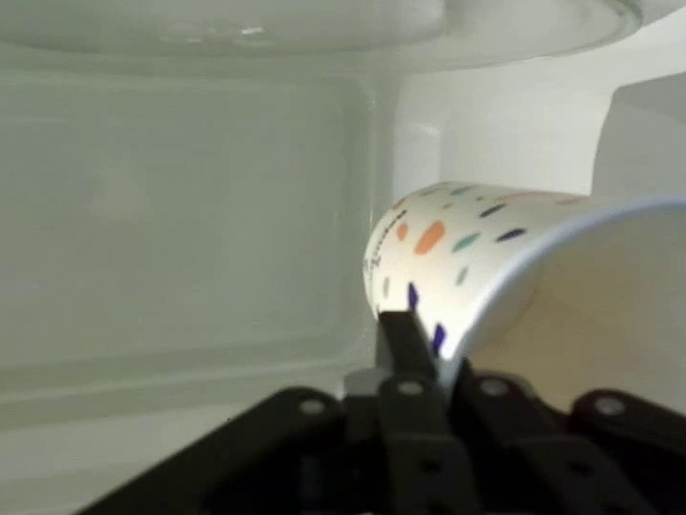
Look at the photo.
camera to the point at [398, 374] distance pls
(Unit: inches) Its depth is about 5.3 in.
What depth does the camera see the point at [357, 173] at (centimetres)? It's roughly 46.5 cm from the lens.
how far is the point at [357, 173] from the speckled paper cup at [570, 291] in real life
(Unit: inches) Roughly 10.0 in.
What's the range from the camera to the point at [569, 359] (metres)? That's 0.224 m.
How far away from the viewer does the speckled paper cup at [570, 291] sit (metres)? About 0.227 m.
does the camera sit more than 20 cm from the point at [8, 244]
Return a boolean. True
